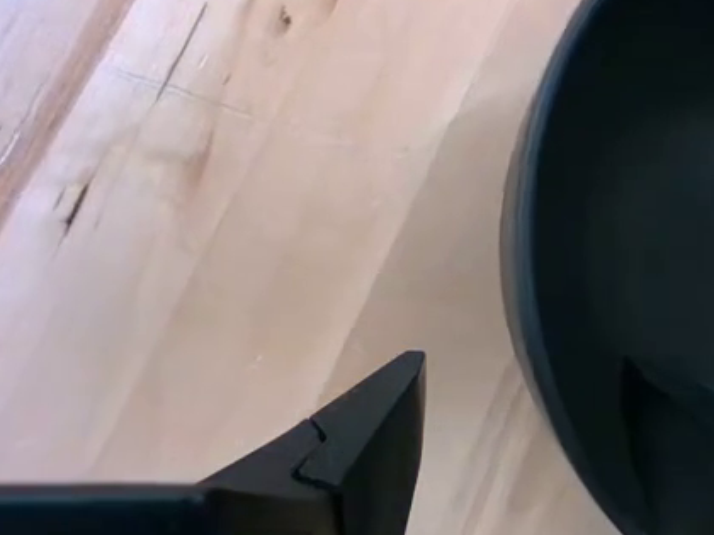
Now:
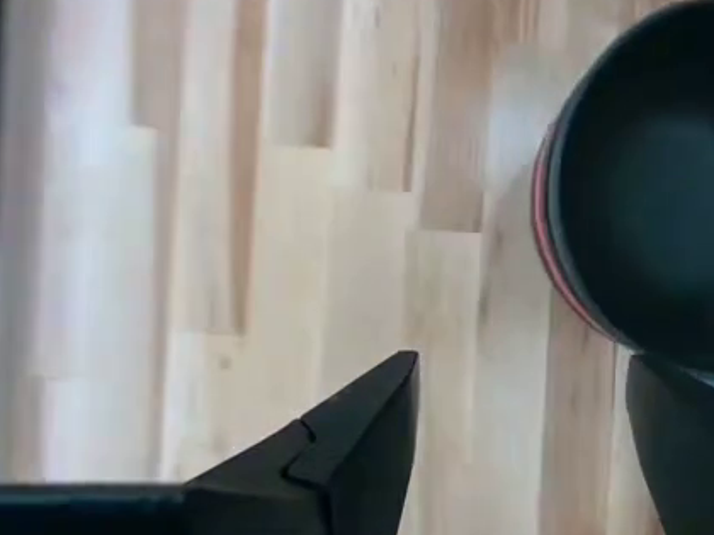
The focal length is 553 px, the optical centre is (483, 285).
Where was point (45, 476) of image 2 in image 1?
out of view
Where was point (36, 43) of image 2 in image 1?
out of view
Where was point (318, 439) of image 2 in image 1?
on the gripper
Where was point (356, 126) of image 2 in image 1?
out of view
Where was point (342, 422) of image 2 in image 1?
on the gripper
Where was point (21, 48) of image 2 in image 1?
out of view
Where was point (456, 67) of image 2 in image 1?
out of view
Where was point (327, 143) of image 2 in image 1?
out of view
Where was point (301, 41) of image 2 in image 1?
out of view
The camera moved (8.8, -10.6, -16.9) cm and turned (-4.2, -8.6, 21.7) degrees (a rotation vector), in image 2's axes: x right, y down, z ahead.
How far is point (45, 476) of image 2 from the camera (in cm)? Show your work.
In image 1: out of view, so can't triangulate
Depth by eye ≈ 31.3 cm
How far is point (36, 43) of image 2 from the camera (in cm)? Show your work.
In image 1: out of view, so can't triangulate
Depth by eye ≈ 31.5 cm
